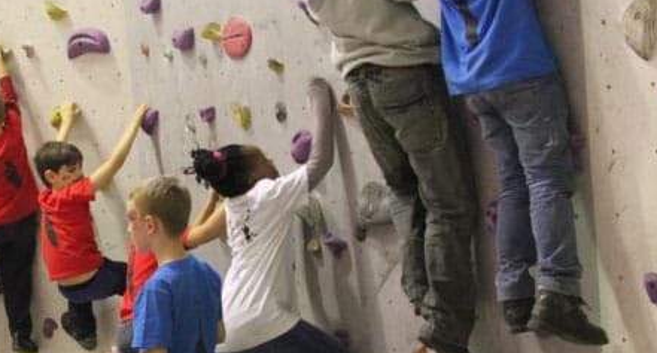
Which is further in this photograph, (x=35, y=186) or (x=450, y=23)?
(x=35, y=186)

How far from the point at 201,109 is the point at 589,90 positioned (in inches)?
77.0

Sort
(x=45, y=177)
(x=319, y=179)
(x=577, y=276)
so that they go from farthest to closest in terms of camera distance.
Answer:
(x=45, y=177) > (x=319, y=179) > (x=577, y=276)

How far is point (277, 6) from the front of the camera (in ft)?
13.9

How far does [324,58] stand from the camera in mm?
3986

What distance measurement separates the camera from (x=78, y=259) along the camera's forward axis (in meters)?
5.02

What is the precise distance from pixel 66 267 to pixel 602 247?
2.53 m

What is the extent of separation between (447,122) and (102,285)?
2173 mm

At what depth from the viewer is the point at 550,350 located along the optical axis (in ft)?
10.9

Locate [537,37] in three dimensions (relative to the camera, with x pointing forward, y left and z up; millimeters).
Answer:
(3100, -469, 313)

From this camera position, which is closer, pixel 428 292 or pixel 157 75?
pixel 428 292

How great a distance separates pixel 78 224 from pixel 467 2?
230 centimetres

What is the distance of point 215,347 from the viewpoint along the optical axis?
3.64m

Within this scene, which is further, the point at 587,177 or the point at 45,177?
the point at 45,177

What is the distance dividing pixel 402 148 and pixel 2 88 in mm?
2442

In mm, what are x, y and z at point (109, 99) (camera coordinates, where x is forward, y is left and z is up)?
(5233, 872, 311)

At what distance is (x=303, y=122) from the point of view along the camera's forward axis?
4.14 metres

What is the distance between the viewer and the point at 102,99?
17.2 ft

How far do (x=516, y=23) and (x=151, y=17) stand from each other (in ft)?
7.23

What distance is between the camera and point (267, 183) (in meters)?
3.88

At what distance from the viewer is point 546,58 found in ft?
10.1

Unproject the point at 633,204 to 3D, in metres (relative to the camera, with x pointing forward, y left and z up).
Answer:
(3.01, -0.67, -0.06)

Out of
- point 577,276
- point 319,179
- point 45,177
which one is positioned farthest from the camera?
point 45,177
